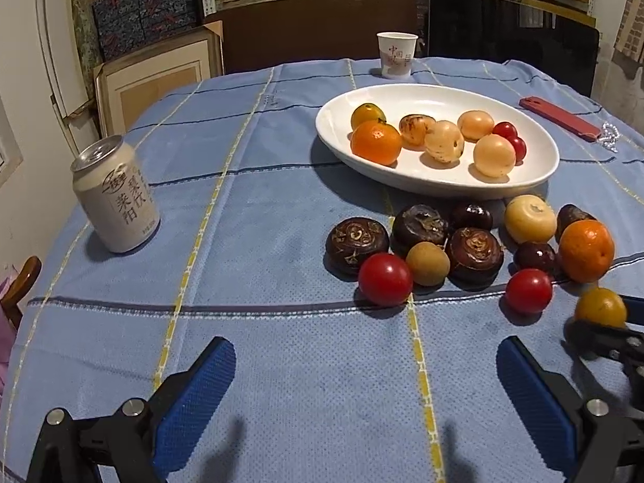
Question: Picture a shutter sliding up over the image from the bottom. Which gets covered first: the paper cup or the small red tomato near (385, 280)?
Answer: The small red tomato.

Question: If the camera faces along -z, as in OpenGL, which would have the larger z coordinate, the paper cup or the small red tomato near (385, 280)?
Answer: The small red tomato.

